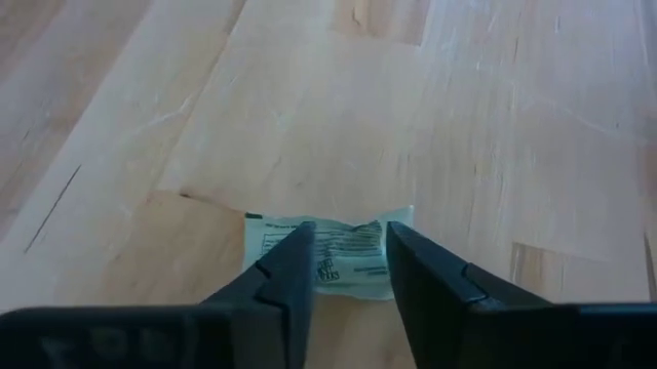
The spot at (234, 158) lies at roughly 13.0 cm from the camera.
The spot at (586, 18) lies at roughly 15.2 cm from the camera.
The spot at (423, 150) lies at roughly 12.9 cm from the camera.
